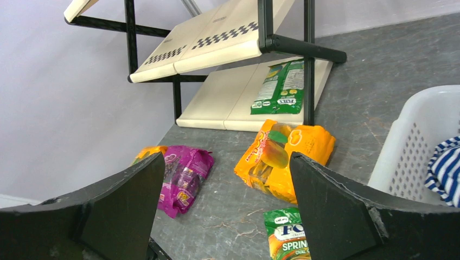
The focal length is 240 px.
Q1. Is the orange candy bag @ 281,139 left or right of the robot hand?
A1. Right.

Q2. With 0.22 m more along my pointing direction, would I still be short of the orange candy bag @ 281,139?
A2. No.

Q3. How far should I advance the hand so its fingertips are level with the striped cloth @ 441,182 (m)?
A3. ~0.046 m.

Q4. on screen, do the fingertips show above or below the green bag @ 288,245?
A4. Above.

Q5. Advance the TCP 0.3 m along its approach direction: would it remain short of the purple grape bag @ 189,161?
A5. No.

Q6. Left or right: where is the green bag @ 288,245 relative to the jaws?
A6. Right.

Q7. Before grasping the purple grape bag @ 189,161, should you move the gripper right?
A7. No.

